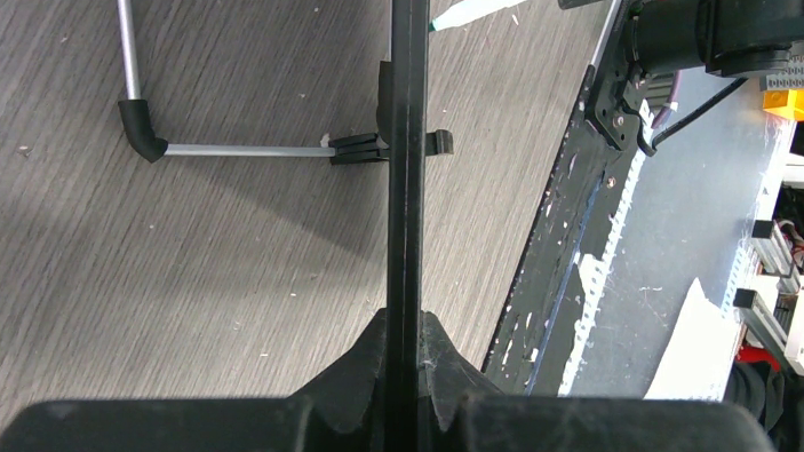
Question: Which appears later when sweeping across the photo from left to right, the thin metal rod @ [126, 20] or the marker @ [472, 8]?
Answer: the marker

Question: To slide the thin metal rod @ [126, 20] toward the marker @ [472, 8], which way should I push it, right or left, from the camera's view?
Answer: right

